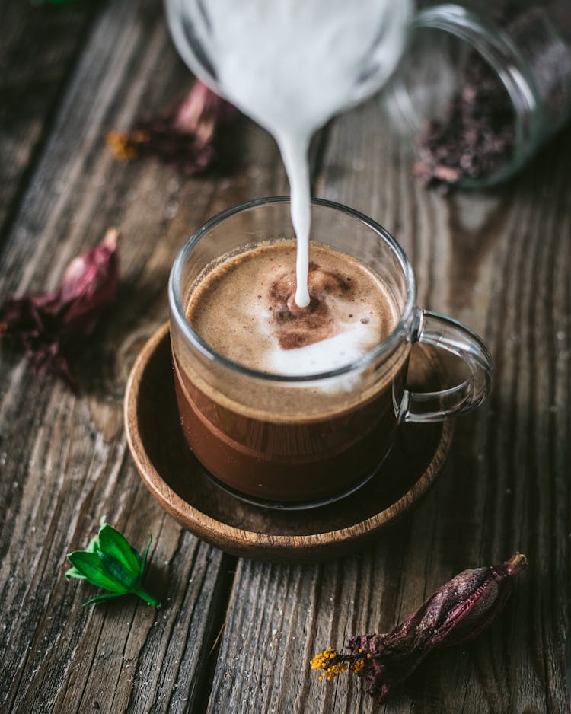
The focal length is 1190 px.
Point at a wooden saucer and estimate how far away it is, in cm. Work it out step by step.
Location: (262, 522)
Opposite edges: (132, 451), (419, 497)
Size in pixels = √((419 - 132)² + (497 - 451)²) = 291 px
Physical size ≈ 10.8 cm
Distance = focal length × physical size / size in pixels = 1190 × 10.8 / 291 = 44.2 cm
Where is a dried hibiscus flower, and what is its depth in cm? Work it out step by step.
Location: (426, 629)
Opposite edges: (320, 677), (525, 565)
Size in pixels = √((525 - 320)² + (677 - 565)²) = 234 px
Physical size ≈ 8.3 cm
Distance = focal length × physical size / size in pixels = 1190 × 8.3 / 234 = 42.2 cm
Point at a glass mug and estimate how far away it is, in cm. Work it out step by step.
Location: (330, 400)
Opposite edges: (221, 485), (401, 250)
Size in pixels = √((401 - 221)² + (485 - 250)²) = 296 px
Physical size ≈ 10.4 cm
Distance = focal length × physical size / size in pixels = 1190 × 10.4 / 296 = 41.8 cm
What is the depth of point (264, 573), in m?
0.444
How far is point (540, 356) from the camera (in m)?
0.514
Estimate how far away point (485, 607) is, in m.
0.419
